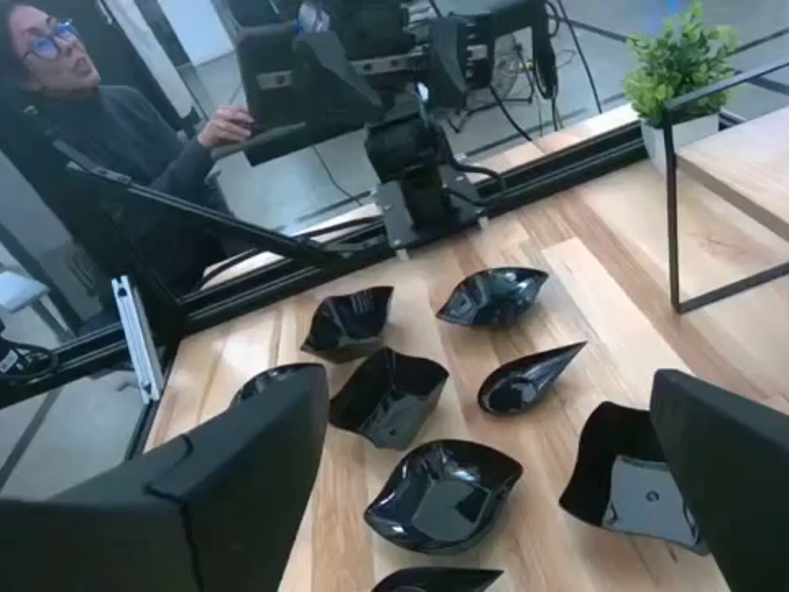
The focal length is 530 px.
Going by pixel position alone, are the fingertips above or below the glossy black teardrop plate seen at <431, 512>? above
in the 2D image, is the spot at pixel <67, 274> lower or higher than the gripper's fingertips higher
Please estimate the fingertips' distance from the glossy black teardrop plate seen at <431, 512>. 27 cm
